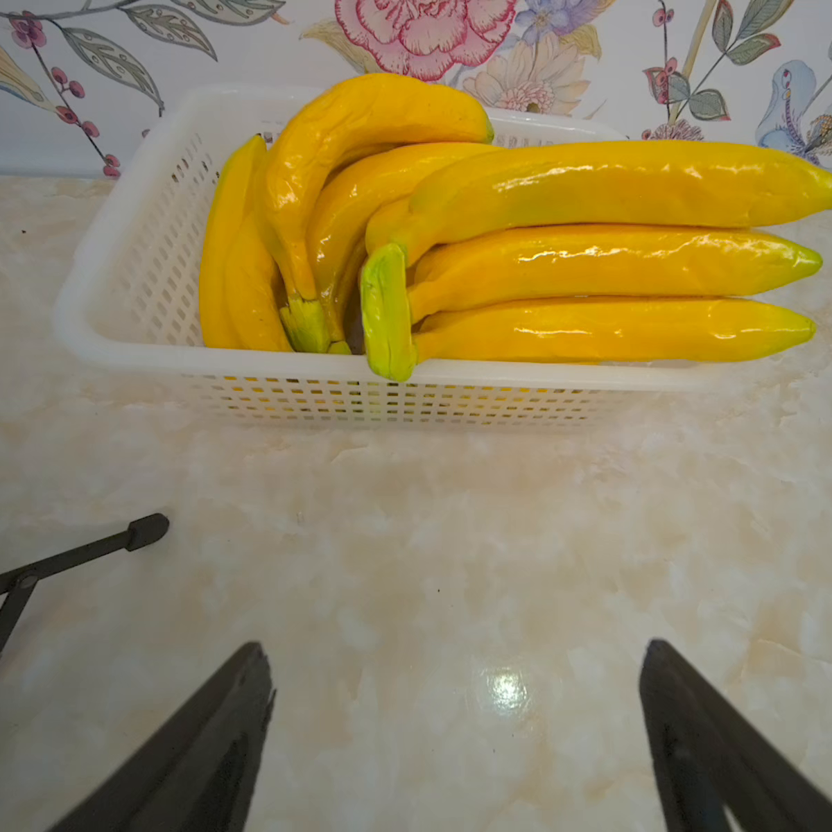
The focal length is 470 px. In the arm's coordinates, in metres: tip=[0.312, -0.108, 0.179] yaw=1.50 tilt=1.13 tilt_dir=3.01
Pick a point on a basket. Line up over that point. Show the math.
Basket: at (144, 251)
Where the gripper would land: (412, 736)
Error right in the image ≈ -0.169 m
Error up in the image ≈ 0.207 m
Image right, in the arm's axes = (cos(yaw), sin(yaw)) = (cos(1.50), sin(1.50)) = (0.071, 0.997)
Image up, in the arm's axes = (-sin(yaw), cos(yaw)) = (-0.997, 0.071)
Move = error right × image right + error up × image up = -0.169 × (0.071, 0.997) + 0.207 × (-0.997, 0.071) = (-0.218, -0.154) m
Goal = tip + move = (0.312, -0.108) + (-0.218, -0.154) = (0.094, -0.262) m
Distance to move = √((-0.218)² + (-0.154)²) = 0.267 m
Lined up to begin with (within 0.02 m)? 0.267 ≥ 0.02, so no
